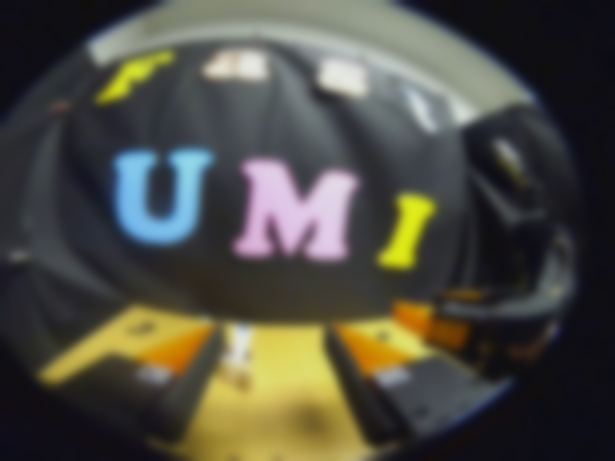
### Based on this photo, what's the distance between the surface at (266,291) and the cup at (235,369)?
approx 31.0 cm

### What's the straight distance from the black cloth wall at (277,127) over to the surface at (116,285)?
My estimate is 82.1 cm.

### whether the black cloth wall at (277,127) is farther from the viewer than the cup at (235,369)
Yes

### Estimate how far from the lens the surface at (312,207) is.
Around 60.0 cm.

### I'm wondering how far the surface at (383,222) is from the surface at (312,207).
My estimate is 25.7 cm.

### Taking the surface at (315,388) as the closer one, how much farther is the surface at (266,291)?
Estimated 26.8 cm.

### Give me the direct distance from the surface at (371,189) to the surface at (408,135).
Somewhere around 33.3 cm.

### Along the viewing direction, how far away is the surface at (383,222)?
It's roughly 66.8 cm from the lens.

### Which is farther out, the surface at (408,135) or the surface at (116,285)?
The surface at (408,135), I'd say.

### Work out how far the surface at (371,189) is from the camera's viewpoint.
About 64.3 cm from the camera.

